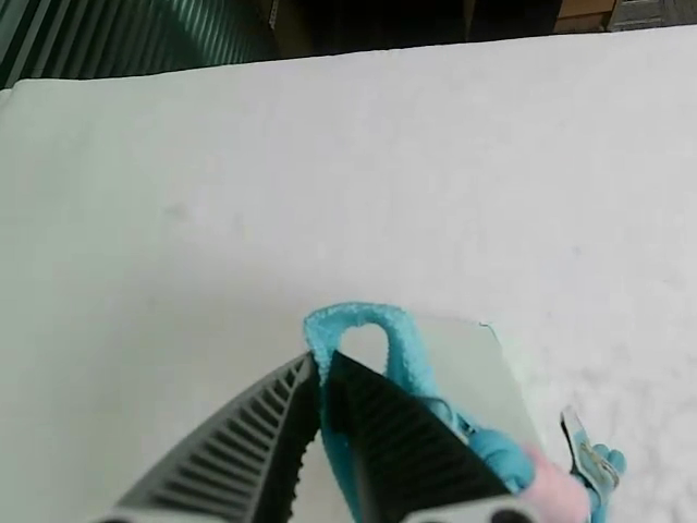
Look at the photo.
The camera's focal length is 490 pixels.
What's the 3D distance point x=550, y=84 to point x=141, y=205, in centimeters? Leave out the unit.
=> 31
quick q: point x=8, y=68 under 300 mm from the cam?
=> Nope
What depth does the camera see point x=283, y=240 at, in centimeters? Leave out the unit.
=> 35
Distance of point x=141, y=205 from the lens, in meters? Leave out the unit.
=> 0.38
